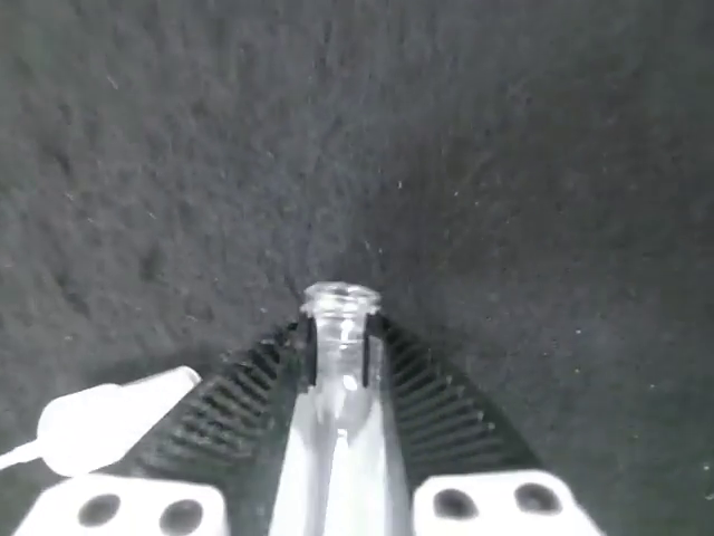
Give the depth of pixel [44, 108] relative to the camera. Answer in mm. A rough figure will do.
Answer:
132 millimeters
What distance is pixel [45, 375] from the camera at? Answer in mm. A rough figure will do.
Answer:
160 millimeters
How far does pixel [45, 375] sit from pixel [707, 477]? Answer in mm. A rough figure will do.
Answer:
210 millimeters
